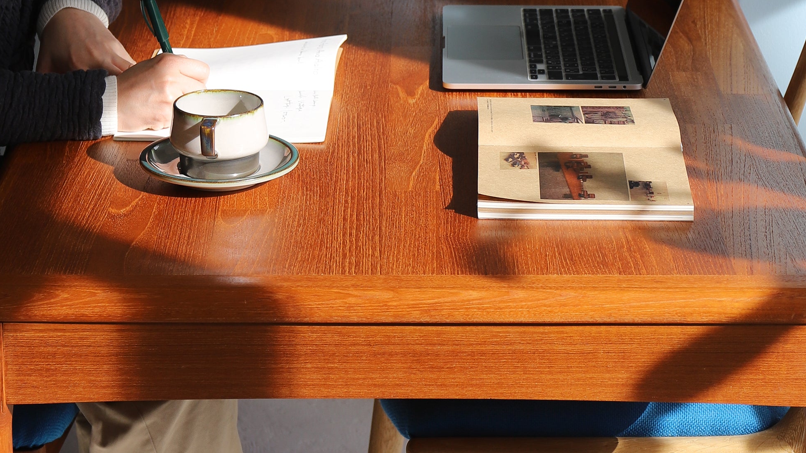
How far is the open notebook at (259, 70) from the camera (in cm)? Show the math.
Edge pixels: (120, 132), (326, 132)
Actual span ~ 25.2 cm
Span in pixels = 326 - 120 = 206 px
Focal length ~ 1580 px
Distance = focal length * actual span / span in pixels = 1580 * 25.2 / 206 = 193.3 cm
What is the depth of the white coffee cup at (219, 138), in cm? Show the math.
Edge pixels: (170, 134), (267, 134)
Actual span ~ 10.0 cm
Span in pixels = 267 - 170 = 97 px
Distance = focal length * actual span / span in pixels = 1580 * 10.0 / 97 = 162.9 cm
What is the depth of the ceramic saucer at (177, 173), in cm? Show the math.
Edge pixels: (141, 164), (299, 160)
Actual span ~ 16.6 cm
Span in pixels = sqrt((299 - 141)**2 + (164 - 160)**2) = 158 px
Distance = focal length * actual span / span in pixels = 1580 * 16.6 / 158 = 166.0 cm
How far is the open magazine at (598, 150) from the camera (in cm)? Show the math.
Edge pixels: (478, 157), (684, 158)
Actual span ~ 21.6 cm
Span in pixels = sqrt((684 - 478)**2 + (158 - 157)**2) = 206 px
Distance = focal length * actual span / span in pixels = 1580 * 21.6 / 206 = 165.7 cm
